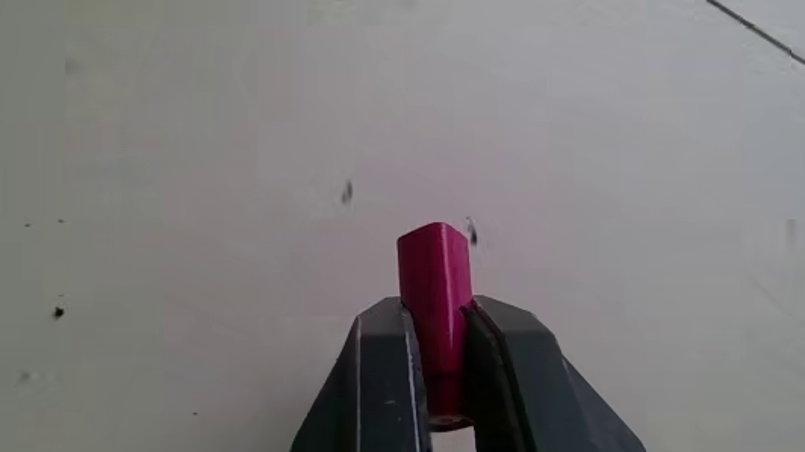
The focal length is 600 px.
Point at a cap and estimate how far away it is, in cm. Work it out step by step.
Pixel: (439, 301)
Edge pixels: (430, 222), (447, 427)
Apparent size = sqrt((447 - 430)^2 + (427 - 222)^2) = 206 px
Actual size: about 3.3 cm
Depth = focal length * actual size / apparent size = 600 * 3.3 / 206 = 9.6 cm
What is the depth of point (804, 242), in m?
0.146
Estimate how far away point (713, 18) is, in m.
0.193
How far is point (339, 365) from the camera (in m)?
0.075
